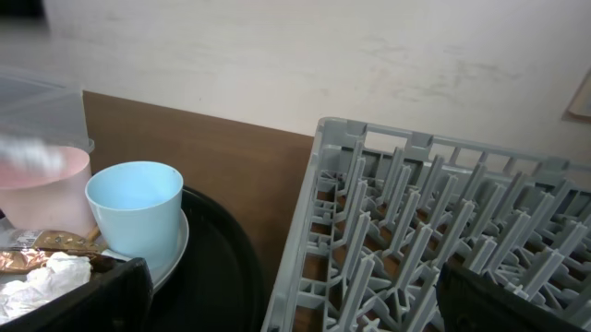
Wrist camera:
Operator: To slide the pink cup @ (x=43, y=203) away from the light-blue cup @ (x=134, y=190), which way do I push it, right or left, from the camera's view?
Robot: Left.
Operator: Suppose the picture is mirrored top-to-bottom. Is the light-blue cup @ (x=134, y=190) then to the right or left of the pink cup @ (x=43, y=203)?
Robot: Right.
